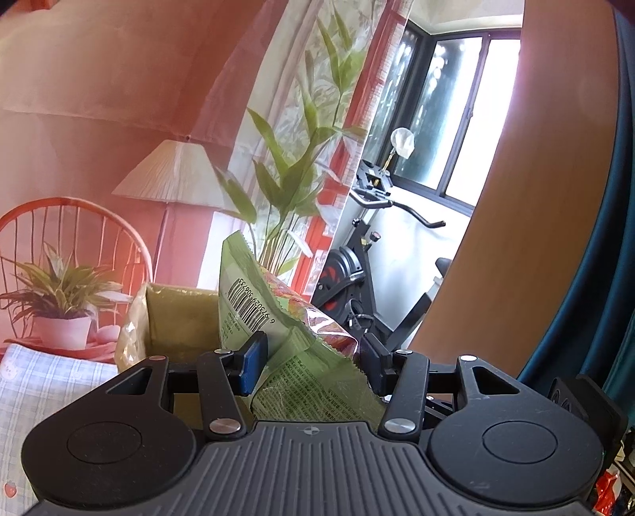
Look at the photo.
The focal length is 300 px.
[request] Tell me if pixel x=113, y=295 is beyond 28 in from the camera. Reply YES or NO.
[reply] NO
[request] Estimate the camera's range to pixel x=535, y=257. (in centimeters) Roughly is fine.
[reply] 49 cm
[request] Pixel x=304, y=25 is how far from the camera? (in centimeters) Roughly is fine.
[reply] 49 cm
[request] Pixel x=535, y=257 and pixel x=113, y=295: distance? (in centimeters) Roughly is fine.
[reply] 88 cm
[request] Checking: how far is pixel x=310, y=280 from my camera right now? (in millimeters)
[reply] 893 mm
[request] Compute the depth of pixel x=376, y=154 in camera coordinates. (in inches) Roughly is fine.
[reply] 80 in
